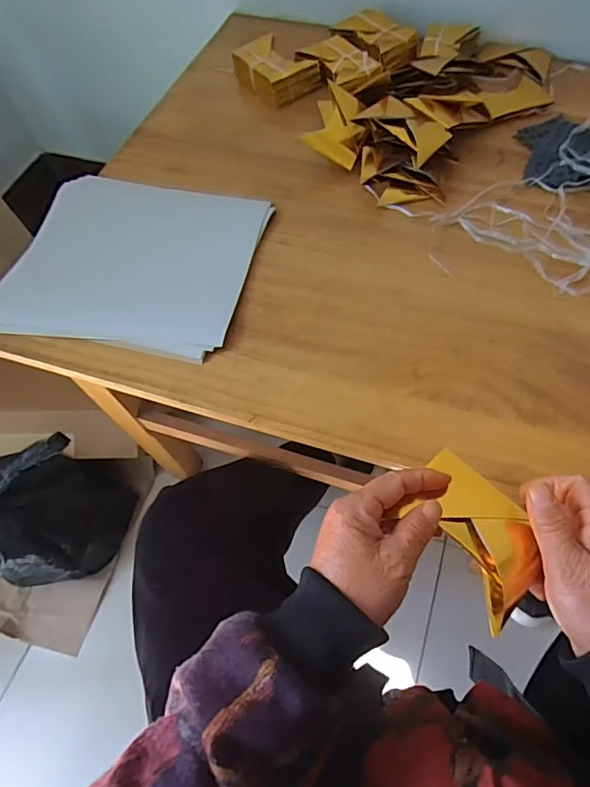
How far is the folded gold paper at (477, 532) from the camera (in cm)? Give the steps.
Edge pixels: (440, 451), (514, 609)
Actual size ≈ 11.7 cm
Apparent size = √((514 − 440)² + (609 − 451)²) = 174 px
Focal length ≈ 500 px
Distance from the camera = focal length × actual size / apparent size = 500 × 11.7 / 174 = 33.6 cm
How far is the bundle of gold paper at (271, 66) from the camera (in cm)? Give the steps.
Edge pixels: (236, 49), (310, 92)
Actual size ≈ 11.8 cm
Apparent size = √((310 − 236)² + (92 − 49)²) = 86 px
Distance from the camera = focal length × actual size / apparent size = 500 × 11.8 / 86 = 68.6 cm
